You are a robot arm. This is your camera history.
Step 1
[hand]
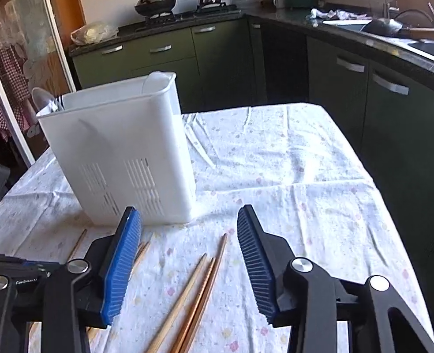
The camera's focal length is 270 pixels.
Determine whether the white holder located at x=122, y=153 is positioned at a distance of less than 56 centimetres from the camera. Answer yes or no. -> yes
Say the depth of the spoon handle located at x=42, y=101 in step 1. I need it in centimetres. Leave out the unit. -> 23.9
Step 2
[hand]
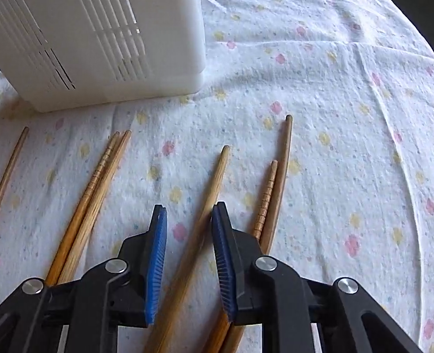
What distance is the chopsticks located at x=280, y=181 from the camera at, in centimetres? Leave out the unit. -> 13.6
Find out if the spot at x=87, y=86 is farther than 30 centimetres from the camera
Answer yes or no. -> no
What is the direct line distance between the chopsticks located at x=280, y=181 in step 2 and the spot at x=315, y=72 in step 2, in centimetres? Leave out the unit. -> 8.8
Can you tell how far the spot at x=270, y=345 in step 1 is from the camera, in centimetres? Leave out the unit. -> 18.6
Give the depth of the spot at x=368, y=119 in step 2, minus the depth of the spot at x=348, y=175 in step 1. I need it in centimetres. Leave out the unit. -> -17.6
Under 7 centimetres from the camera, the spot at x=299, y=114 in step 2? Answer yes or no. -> no
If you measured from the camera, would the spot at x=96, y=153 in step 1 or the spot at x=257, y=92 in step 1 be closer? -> spot at x=96, y=153 in step 1
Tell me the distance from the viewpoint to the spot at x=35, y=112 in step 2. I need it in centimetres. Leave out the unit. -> 17.1
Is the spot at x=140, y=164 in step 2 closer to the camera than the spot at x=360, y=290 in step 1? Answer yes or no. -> no
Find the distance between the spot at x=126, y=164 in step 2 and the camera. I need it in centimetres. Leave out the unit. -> 14.8
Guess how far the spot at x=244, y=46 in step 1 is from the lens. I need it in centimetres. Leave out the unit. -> 175.4
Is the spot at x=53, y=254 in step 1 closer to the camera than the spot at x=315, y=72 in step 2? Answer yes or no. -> no
